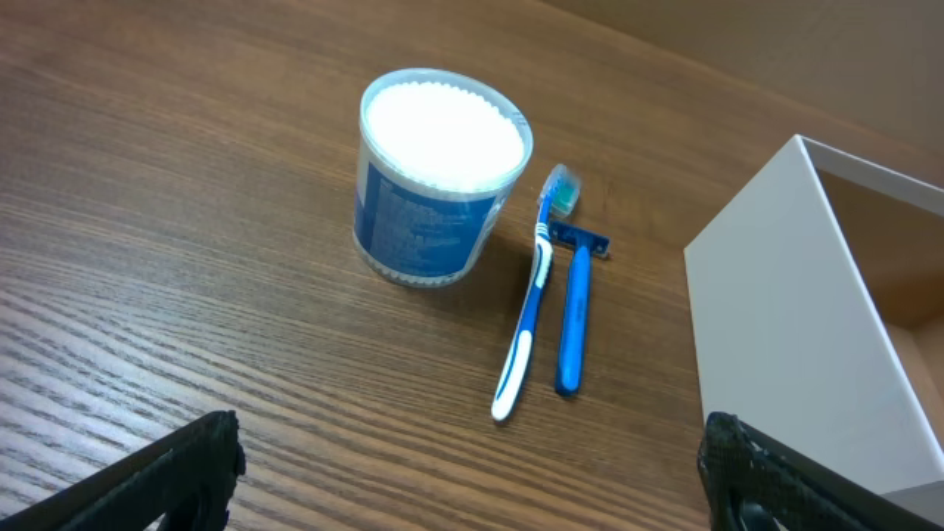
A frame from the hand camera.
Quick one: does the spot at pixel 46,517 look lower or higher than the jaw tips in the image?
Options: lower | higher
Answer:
lower
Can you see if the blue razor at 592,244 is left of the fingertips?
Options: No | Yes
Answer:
No
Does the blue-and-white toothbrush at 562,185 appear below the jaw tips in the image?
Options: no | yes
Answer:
no
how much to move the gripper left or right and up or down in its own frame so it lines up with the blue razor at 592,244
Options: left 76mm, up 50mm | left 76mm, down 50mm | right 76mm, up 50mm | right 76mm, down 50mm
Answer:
right 76mm, down 50mm
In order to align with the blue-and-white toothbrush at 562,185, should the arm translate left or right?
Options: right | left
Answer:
right
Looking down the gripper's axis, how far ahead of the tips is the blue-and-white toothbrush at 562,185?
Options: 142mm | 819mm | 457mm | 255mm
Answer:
255mm
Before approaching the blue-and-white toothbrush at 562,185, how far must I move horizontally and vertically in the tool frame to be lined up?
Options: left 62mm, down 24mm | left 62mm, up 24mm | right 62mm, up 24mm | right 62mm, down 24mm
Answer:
right 62mm, down 24mm
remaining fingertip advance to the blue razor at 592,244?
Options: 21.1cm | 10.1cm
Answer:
21.1cm
